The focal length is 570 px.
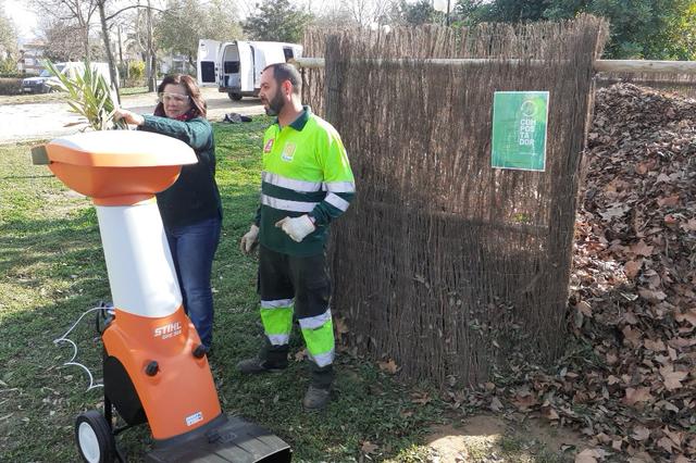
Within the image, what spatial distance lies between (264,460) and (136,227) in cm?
130

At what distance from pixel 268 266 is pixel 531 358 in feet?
6.04

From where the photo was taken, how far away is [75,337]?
15.0ft

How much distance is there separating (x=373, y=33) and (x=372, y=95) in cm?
43

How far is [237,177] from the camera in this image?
33.0ft

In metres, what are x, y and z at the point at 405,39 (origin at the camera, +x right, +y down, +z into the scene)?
(0.39, -1.32, 3.91)

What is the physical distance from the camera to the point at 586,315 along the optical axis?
12.3 ft

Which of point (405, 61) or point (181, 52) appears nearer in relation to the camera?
point (405, 61)

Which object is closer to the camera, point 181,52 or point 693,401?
point 693,401

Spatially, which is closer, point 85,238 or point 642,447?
point 642,447

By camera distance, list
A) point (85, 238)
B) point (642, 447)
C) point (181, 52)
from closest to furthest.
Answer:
point (642, 447) → point (85, 238) → point (181, 52)

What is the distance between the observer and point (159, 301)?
9.40 feet

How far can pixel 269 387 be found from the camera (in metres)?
3.85

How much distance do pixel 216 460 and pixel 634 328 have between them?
2.79m

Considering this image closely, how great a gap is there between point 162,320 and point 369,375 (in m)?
1.67

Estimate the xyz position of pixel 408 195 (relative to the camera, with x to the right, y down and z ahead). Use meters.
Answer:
(0.43, -0.26, 4.04)

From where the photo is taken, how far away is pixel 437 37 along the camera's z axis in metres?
3.81

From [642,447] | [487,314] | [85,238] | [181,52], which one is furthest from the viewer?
[181,52]

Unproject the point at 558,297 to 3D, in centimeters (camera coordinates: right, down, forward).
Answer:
(135, 42, 366)

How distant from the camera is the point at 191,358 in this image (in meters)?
2.95

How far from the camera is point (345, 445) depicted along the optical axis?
3.29 meters

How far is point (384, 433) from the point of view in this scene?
3395 millimetres

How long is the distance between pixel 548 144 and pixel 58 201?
299 inches
